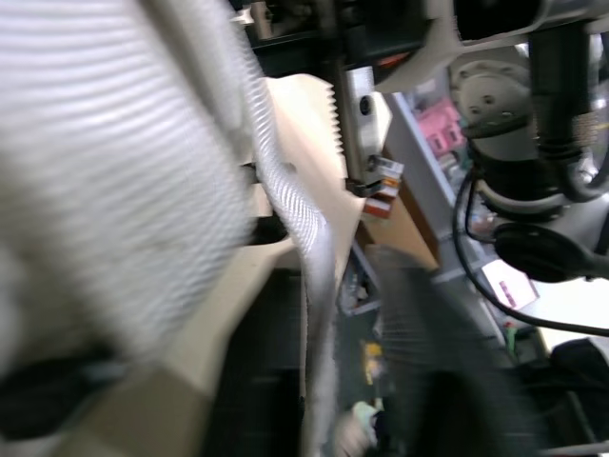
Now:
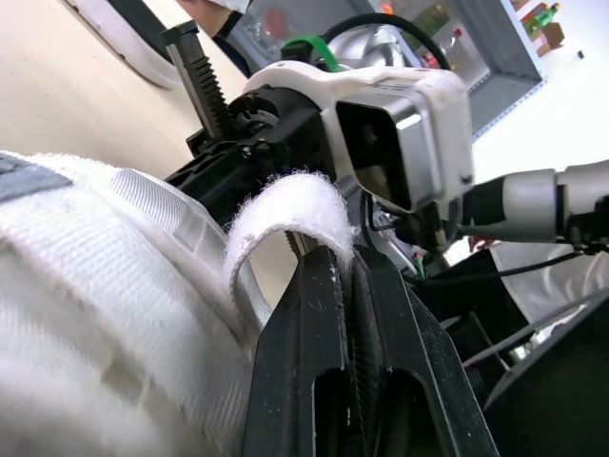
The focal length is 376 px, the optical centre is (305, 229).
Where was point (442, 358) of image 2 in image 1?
on the gripper
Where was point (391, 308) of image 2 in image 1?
on the gripper
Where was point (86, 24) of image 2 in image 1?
out of view
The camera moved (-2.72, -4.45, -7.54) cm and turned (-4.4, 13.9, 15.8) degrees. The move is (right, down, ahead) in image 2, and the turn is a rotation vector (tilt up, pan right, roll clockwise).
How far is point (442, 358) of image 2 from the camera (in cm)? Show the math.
Match in image 1: it moves with the camera, so can't triangulate
Estimated depth ≈ 6.1 cm
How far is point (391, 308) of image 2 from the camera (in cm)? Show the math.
Match in image 1: it moves with the camera, so can't triangulate
Estimated depth ≈ 6.6 cm
